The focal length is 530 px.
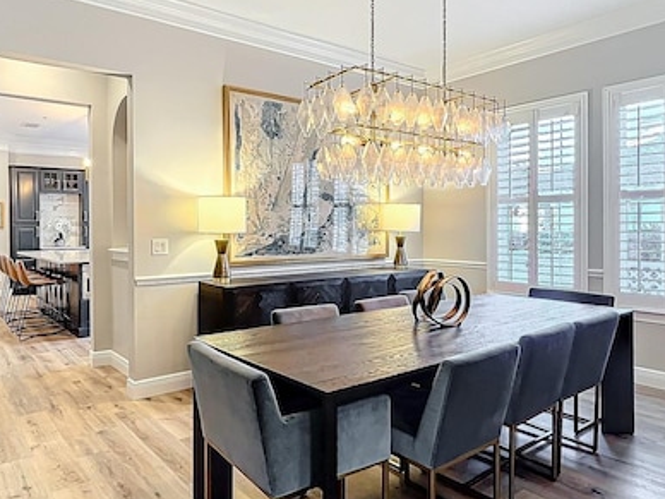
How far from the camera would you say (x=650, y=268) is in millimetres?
4280

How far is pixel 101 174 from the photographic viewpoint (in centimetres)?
491

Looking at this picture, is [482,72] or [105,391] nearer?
[105,391]

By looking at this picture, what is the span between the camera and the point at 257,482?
187cm

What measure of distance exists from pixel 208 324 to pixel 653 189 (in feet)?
12.0

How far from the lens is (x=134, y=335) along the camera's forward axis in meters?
4.02

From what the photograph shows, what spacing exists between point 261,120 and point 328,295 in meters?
1.64

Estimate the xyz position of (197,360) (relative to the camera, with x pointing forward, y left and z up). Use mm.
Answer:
(2075, 526, -431)

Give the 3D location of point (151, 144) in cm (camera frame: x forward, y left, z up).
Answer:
(402, 140, 81)

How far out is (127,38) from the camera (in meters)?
3.83

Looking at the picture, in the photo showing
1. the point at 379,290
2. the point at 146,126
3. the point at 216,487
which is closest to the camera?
the point at 216,487

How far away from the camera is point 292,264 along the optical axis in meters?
4.95

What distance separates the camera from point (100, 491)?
269 centimetres

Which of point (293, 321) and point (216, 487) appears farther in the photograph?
point (293, 321)

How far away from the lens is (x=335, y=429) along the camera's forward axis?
1.82 meters

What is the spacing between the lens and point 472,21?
4436mm

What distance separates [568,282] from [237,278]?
2905 mm

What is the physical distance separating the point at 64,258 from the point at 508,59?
559 centimetres

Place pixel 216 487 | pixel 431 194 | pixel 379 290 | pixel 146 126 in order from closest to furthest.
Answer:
pixel 216 487 < pixel 146 126 < pixel 379 290 < pixel 431 194

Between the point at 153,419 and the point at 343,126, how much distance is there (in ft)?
7.82

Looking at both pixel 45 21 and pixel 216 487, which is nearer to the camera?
pixel 216 487

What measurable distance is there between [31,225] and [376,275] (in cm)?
756

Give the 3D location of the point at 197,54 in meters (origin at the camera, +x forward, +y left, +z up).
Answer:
(4.22, 1.10, 1.59)
